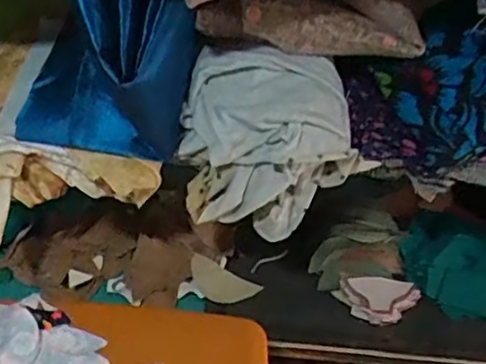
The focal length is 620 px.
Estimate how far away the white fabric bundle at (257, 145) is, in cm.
70.9
